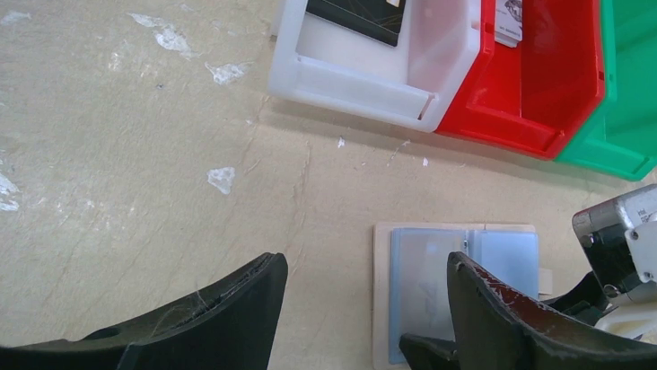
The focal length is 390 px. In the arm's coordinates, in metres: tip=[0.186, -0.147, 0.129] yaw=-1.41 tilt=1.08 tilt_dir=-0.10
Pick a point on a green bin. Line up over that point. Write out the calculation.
Green bin: at (636, 126)
Where the gripper would land: (291, 264)
Gap right in the picture ≈ 0.324 m
Gap up in the picture ≈ 0.139 m
Picture right, in the arm's axes = (cos(yaw), sin(yaw)) = (cos(-1.41), sin(-1.41)) = (0.160, -0.987)
Picture up, in the arm's axes = (-sin(yaw), cos(yaw)) = (0.987, 0.160)
Move = gap right × picture right + gap up × picture up = 0.324 × (0.160, -0.987) + 0.139 × (0.987, 0.160) = (0.189, -0.298) m
New position = tip + move = (0.186, -0.147) + (0.189, -0.298) = (0.375, -0.445) m
Length of the move = √(0.189² + (-0.298)²) = 0.353 m
Already lined up (within 0.02 m)? 0.353 ≥ 0.02, so no
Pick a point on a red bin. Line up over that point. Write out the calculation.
Red bin: at (528, 98)
Where the gripper would land: (291, 264)
Gap right in the picture ≈ 0.203 m
Gap up in the picture ≈ 0.151 m
Picture right, in the arm's axes = (cos(yaw), sin(yaw)) = (cos(-1.41), sin(-1.41)) = (0.160, -0.987)
Picture up, in the arm's axes = (-sin(yaw), cos(yaw)) = (0.987, 0.160)
Move = gap right × picture right + gap up × picture up = 0.203 × (0.160, -0.987) + 0.151 × (0.987, 0.160) = (0.182, -0.176) m
New position = tip + move = (0.186, -0.147) + (0.182, -0.176) = (0.368, -0.323) m
Length of the move = √(0.182² + (-0.176)²) = 0.253 m
Already lined up (within 0.02 m)? 0.253 ≥ 0.02, so no
